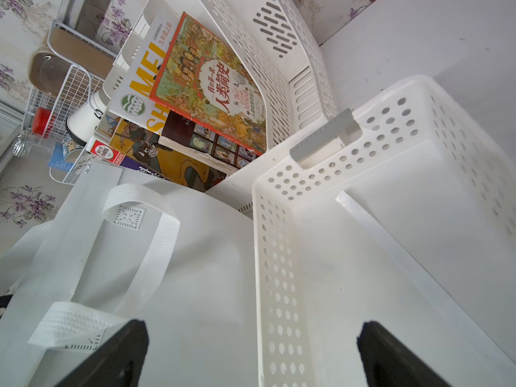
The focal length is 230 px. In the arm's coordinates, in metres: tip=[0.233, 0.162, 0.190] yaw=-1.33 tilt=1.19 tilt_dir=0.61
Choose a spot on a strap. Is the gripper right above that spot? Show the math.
Strap: at (168, 229)
Going straight down, the gripper lands at: (385, 350)
Gap right in the image ≈ -0.153 m
Gap up in the image ≈ 0.109 m
Image right, in the arm's axes = (cos(yaw), sin(yaw)) = (cos(-1.33), sin(-1.33)) = (0.238, -0.971)
Image up, in the arm's axes = (-sin(yaw), cos(yaw)) = (0.971, 0.238)
Move = gap right * image right + gap up * image up = -0.153 * (0.238, -0.971) + 0.109 * (0.971, 0.238) = (0.069, 0.175) m
Goal = tip + move = (0.233, 0.162) + (0.069, 0.175) = (0.302, 0.337) m
Length of the move = sqrt(0.069^2 + 0.175^2) = 0.188 m
Lined up (within 0.02 m)? 0.188 >= 0.02, so no
